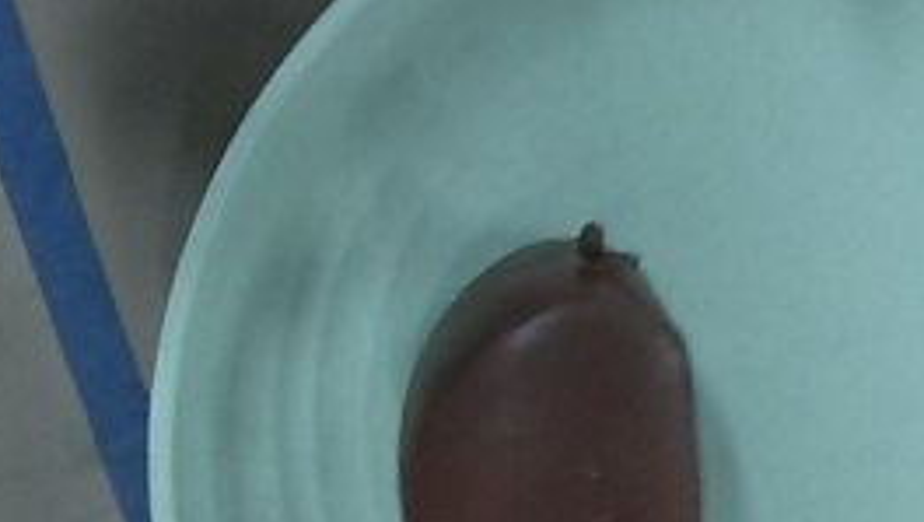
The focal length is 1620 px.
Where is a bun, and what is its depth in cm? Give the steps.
Position in the image: (568, 481)
Edge pixels: (399, 477), (700, 462)
Span in pixels = sqrt((700 - 399)**2 + (477 - 462)**2) = 301 px
True span ~ 4.1 cm
Depth = focal length * true span / span in pixels = 1620 * 4.1 / 301 = 22.1 cm
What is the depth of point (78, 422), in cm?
24.9
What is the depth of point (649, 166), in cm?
24.4
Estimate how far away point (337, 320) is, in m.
0.242
